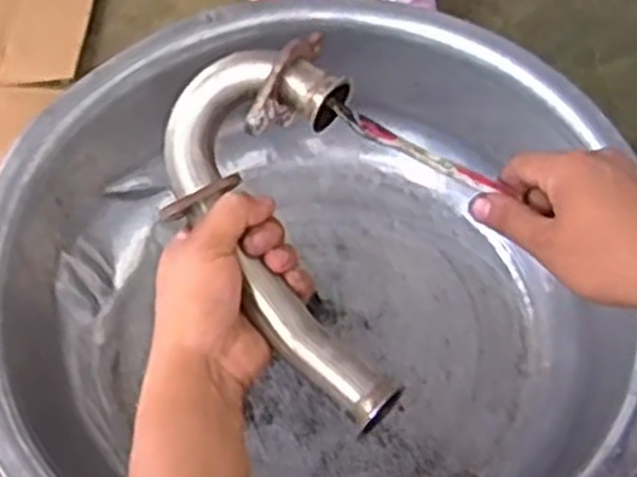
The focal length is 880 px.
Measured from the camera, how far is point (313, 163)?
2.760ft

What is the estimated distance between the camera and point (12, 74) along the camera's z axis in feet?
4.563

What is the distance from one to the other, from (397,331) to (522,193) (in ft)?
0.866

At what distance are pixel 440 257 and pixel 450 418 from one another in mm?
152

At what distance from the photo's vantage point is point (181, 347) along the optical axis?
48.5 centimetres

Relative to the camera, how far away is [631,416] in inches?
22.66

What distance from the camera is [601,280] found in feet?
1.542

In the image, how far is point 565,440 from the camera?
2.209 feet

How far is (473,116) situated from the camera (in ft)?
2.545

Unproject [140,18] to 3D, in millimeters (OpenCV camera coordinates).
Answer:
(-288, -355, 1433)

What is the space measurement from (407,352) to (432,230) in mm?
124

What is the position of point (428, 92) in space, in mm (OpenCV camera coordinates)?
(98, -130, 788)

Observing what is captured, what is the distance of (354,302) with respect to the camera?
0.781 m

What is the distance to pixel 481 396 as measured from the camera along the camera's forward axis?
73.6cm

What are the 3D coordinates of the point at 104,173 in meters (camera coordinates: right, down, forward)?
(-0.183, -0.055, 0.752)
